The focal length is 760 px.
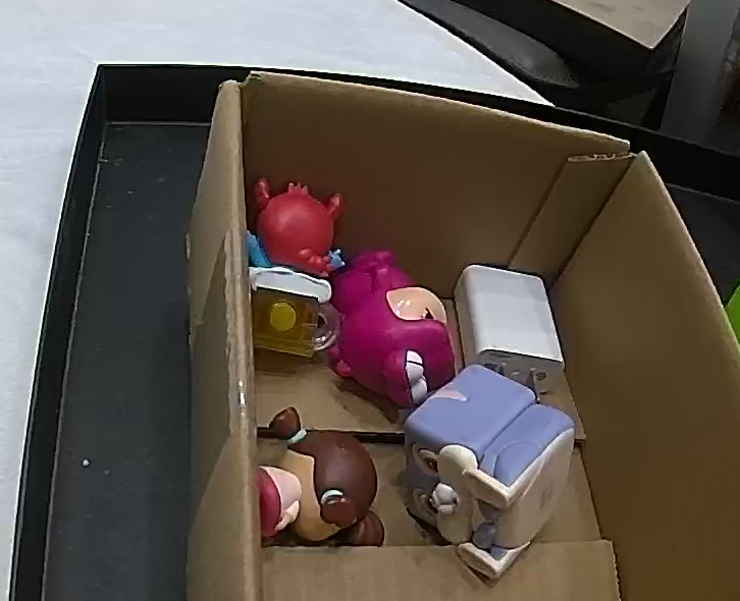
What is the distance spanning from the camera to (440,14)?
57.6 cm

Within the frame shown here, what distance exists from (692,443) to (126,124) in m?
0.287

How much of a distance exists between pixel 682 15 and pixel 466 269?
576 mm

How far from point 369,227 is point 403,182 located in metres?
0.023

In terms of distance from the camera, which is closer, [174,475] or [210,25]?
[174,475]

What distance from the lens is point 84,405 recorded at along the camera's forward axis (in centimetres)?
25.0

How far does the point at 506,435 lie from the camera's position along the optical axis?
21.8 centimetres

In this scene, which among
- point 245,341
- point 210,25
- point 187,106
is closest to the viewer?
point 245,341

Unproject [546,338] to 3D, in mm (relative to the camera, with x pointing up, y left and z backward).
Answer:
(-13, -68, -286)

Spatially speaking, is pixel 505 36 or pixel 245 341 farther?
pixel 505 36

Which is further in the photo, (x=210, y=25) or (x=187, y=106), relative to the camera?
(x=210, y=25)

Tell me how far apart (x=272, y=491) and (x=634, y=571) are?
127 millimetres

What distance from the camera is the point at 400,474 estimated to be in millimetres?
256

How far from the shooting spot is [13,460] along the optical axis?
232 mm

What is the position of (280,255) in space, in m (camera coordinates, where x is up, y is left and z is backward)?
(0.016, 0.030, -0.257)

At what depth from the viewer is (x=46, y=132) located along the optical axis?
0.349 metres

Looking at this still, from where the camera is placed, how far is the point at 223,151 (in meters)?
0.202

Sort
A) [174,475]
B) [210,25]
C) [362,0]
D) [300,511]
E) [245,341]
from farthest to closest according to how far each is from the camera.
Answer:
[362,0], [210,25], [174,475], [300,511], [245,341]

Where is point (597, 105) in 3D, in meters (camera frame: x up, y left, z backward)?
(0.160, -0.184, -0.579)

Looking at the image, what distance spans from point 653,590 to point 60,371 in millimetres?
218

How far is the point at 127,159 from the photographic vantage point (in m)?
0.339

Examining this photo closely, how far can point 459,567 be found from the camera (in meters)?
0.231

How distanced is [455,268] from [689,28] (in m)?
0.358
